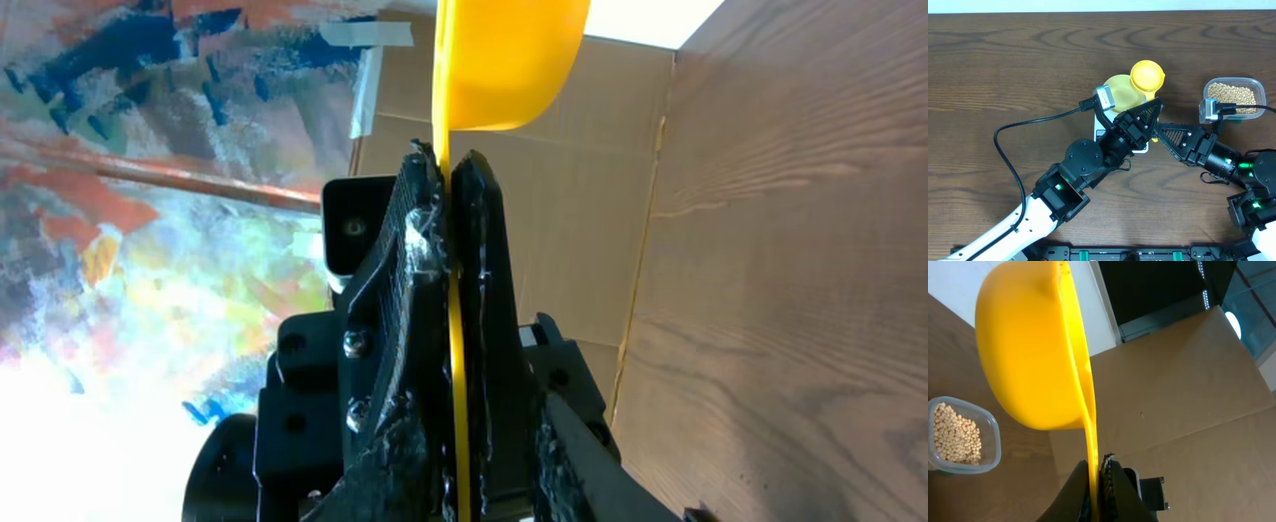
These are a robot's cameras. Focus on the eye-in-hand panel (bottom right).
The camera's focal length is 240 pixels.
[request] depth from camera for the surface at x=1215, y=433
Round it.
[reply] Its depth is about 0.73 metres.
[request] Between the scoop located at x=1033, y=347 and the surface at x=1215, y=433, how far is it? Round it.
[reply] roughly 0.78 metres
[request] the surface at x=1041, y=419 or the surface at x=1128, y=367 nearer to camera
[reply] The surface at x=1041, y=419 is closer to the camera.
[request] Tell me how far into the scene the scoop located at x=1033, y=347 sits, measured from the camera. Round it.
[reply] It's about 0.07 metres away.
[request] Which of the surface at x=1204, y=406 and the surface at x=999, y=498 is at the front, depth-wise?
[reply] Going with the surface at x=999, y=498.
[request] Who's closer to the camera, the surface at x=1020, y=498 or the surface at x=1247, y=380?
[reply] The surface at x=1020, y=498, I think.
